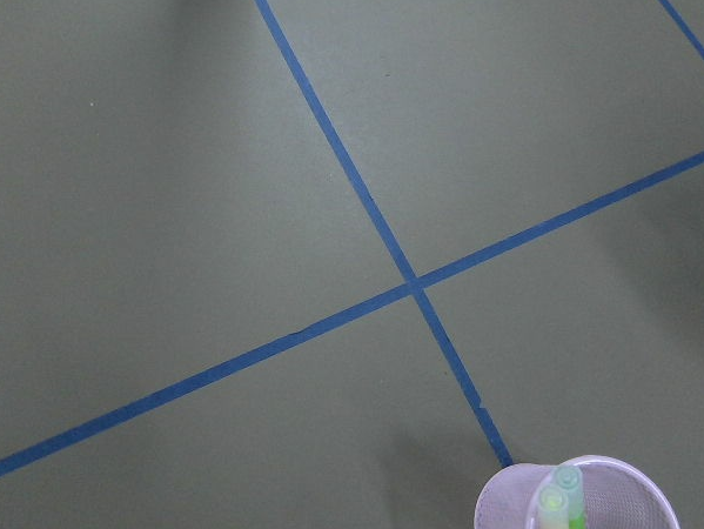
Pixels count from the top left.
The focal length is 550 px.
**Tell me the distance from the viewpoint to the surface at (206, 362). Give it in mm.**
393 millimetres or so.

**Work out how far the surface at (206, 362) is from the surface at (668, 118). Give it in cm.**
Straight line: 47.5 centimetres.

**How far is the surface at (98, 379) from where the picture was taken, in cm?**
I'd say 38.1 centimetres.

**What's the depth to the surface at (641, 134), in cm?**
50.6 centimetres or so.

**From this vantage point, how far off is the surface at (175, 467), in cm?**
Its depth is about 36.7 centimetres.

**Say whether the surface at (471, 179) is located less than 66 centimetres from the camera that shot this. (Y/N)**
Y

